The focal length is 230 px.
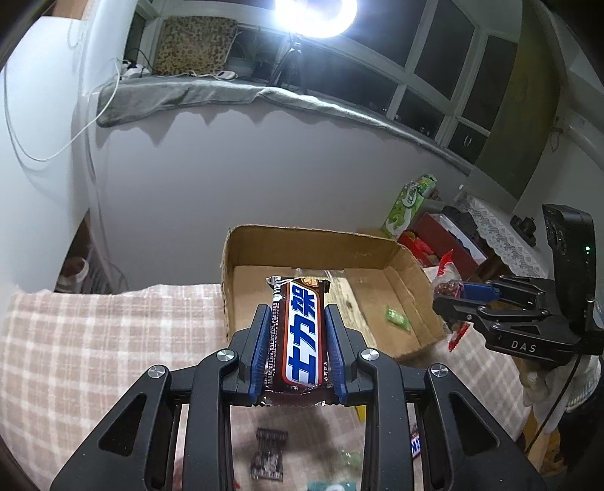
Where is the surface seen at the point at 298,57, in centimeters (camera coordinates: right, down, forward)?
(0.3, -56.3, 50.1)

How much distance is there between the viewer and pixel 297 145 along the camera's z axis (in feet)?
1.972

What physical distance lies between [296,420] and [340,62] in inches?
62.57

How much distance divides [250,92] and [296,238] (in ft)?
1.339

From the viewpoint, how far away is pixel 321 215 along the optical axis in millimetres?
811

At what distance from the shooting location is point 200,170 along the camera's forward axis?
54.6cm

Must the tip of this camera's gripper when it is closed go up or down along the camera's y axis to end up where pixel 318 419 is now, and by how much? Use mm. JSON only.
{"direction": "down", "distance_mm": 128}

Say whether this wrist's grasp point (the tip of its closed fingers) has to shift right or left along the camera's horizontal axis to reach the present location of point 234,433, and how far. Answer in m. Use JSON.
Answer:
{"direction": "left", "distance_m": 0.055}

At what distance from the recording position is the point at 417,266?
0.306 meters

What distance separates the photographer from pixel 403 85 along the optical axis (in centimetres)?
123.8

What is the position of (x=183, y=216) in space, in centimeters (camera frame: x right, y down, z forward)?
(-33.2, -10.3, 61.5)

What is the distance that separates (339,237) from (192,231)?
0.520 m

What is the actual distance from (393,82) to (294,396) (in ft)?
6.005

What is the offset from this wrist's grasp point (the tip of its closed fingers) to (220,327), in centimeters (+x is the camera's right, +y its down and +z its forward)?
(-8.2, 4.7, 10.0)

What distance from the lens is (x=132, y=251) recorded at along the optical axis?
614mm

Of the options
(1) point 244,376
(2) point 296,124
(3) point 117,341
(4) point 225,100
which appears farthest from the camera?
(2) point 296,124

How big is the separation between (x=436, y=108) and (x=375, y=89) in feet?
2.325

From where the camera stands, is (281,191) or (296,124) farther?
(281,191)

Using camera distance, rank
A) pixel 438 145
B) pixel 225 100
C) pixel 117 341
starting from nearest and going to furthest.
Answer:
pixel 117 341 < pixel 225 100 < pixel 438 145

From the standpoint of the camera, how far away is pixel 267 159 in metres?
0.597

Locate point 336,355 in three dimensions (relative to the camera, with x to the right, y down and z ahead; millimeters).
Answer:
(15, 40, 83)

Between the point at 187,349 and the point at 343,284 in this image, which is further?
the point at 343,284

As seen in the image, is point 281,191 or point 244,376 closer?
point 244,376

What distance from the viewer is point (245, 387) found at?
0.068 metres

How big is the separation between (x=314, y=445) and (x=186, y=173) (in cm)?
61.9

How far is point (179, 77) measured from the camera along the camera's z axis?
0.623 meters

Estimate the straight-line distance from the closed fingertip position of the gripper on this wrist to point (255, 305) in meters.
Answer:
0.140
